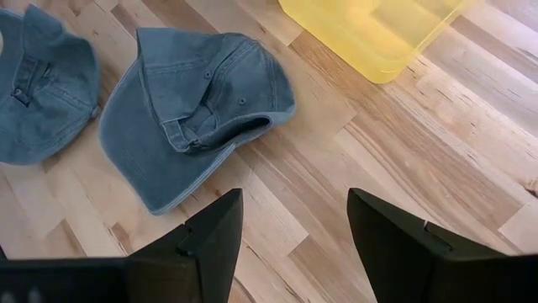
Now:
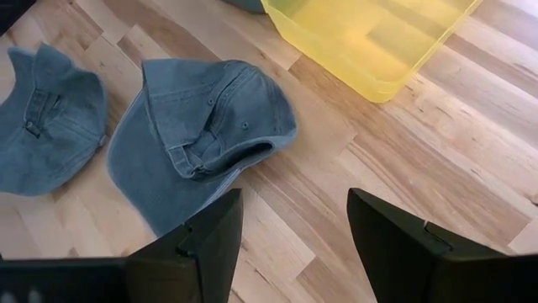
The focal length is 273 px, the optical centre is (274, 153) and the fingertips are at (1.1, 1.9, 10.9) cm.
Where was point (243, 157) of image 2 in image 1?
[239, 132]
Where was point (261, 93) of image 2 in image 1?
[259, 68]
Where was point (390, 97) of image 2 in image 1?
[391, 78]
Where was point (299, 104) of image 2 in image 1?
[298, 81]
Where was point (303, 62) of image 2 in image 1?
[304, 38]
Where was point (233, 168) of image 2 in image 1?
[228, 143]
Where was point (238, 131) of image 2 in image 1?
[235, 106]
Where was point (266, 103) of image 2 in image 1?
[264, 78]
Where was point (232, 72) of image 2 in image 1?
[230, 46]
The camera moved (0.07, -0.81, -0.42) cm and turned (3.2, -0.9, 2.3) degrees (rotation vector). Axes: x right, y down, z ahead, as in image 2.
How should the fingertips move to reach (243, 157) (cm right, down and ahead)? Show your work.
In image 1: (239, 132)
Lens distortion: small
Corrected for the turn = (239, 132) rotated by (-3.2, 0.9, -2.3) degrees = (243, 149)
Parallax in y = 149 - 157 = -8 px, too small to triangulate
Estimated depth: about 27.6 cm
Right of the camera = (x - centre x) * depth / focal length = (243 - 274) * 27.6 / 273 = -3.1 cm
Down from the camera = (y - centre y) * depth / focal length = (157 - 153) * 27.6 / 273 = 0.4 cm
From the fingertips = (right, down, depth) - fingertips = (-3.1, 0.4, 27.6) - (1.1, 1.9, 10.9) = (-4.2, -1.5, 16.7) cm
Would closing now pinch that exact spot? no
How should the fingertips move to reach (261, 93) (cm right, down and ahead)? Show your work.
In image 1: (259, 68)
Lens distortion: small
Corrected for the turn = (259, 68) rotated by (-3.2, 0.9, -2.3) degrees = (260, 85)
Parallax in y = 85 - 93 = -8 px, too small to triangulate
Estimated depth: about 31.6 cm
Right of the camera = (x - centre x) * depth / focal length = (261 - 274) * 31.6 / 273 = -1.5 cm
Down from the camera = (y - centre y) * depth / focal length = (93 - 153) * 31.6 / 273 = -6.9 cm
From the fingertips = (right, down, depth) - fingertips = (-1.5, -6.9, 31.6) - (1.1, 1.9, 10.9) = (-2.6, -8.8, 20.7) cm
Would closing now pinch that exact spot? no
